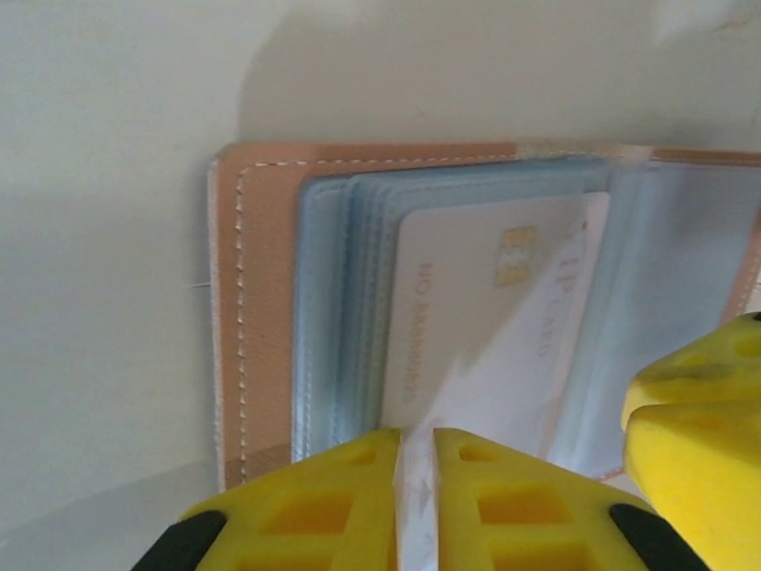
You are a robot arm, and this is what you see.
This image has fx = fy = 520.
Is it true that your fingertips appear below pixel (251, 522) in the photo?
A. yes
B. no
B. no

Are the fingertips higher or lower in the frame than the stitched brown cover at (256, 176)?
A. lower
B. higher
A. lower

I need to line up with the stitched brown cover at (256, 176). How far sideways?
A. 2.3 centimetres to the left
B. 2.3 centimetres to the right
A. 2.3 centimetres to the left

